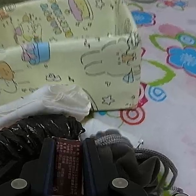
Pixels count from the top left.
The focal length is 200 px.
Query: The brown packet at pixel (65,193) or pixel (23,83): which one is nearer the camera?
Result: Of the brown packet at pixel (65,193) and pixel (23,83), the lower depth value goes to the brown packet at pixel (65,193).
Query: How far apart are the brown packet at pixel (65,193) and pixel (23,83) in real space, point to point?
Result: Measured in 3D, the distance from the brown packet at pixel (65,193) to pixel (23,83) is 5.3 inches.
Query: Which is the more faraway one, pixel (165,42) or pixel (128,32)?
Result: Between pixel (165,42) and pixel (128,32), the one lying at greater depth is pixel (165,42).
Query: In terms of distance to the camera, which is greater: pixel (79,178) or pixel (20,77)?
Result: Checking pixel (79,178) against pixel (20,77), the farther from the camera turns out to be pixel (20,77).
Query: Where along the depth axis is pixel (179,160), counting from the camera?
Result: Judging by eye, pixel (179,160) is 7.4 inches from the camera.
